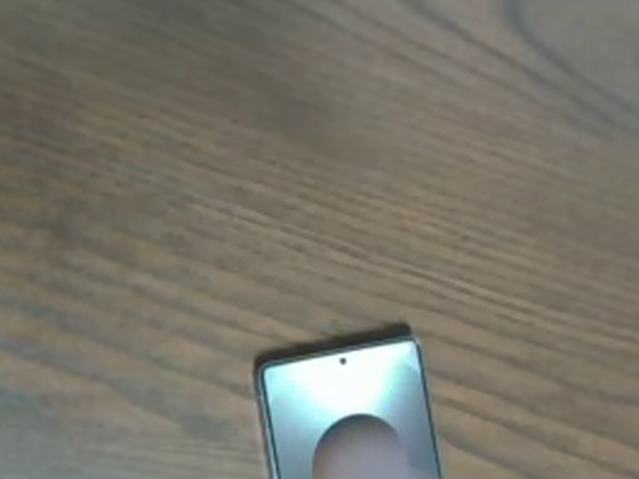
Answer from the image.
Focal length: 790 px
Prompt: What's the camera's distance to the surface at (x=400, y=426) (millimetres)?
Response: Estimated at 348 mm.

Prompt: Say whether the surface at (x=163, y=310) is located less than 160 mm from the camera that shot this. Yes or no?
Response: no

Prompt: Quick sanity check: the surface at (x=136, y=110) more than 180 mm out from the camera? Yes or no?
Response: yes

